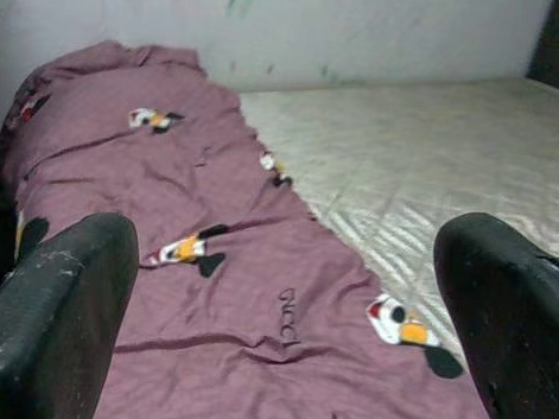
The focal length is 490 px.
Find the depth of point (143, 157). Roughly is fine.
91 centimetres
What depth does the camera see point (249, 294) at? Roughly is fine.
62 centimetres
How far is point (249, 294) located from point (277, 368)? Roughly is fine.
11 centimetres
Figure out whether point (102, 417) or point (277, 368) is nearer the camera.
Point (102, 417)
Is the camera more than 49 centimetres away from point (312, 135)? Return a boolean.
True
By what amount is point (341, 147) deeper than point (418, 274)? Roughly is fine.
38 centimetres
